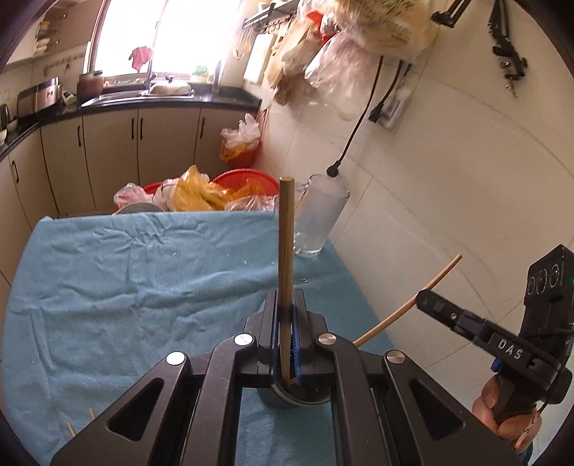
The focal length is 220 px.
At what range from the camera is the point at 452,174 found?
32.6 centimetres

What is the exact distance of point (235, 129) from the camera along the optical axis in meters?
1.18

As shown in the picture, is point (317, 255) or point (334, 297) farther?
point (317, 255)

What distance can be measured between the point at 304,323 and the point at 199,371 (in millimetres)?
47

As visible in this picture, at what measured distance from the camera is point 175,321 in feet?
0.88

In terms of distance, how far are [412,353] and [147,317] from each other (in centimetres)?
55.3

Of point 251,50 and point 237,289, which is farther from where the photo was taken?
point 251,50

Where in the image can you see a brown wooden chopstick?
(285, 243)

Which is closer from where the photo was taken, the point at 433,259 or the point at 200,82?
the point at 433,259

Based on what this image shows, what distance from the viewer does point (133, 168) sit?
3.503ft

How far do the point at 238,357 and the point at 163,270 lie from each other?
31.0 centimetres

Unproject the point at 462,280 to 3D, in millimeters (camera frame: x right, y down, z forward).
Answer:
(344, 81, 319)

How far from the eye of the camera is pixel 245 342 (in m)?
0.07

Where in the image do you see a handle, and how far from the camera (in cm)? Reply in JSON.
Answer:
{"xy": [202, 127], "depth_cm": 109.4}

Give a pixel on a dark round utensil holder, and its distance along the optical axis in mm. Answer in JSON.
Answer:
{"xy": [300, 396], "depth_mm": 168}

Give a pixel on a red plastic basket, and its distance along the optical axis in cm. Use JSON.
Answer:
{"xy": [248, 177], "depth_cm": 84.5}

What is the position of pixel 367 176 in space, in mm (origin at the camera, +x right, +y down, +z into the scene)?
(213, -163, 531)

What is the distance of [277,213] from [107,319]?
0.42 meters

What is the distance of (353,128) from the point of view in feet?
1.79

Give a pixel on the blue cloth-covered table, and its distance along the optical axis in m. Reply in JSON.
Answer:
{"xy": [143, 286], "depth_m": 0.285}

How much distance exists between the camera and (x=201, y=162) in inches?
49.04

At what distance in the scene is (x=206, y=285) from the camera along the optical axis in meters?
0.33
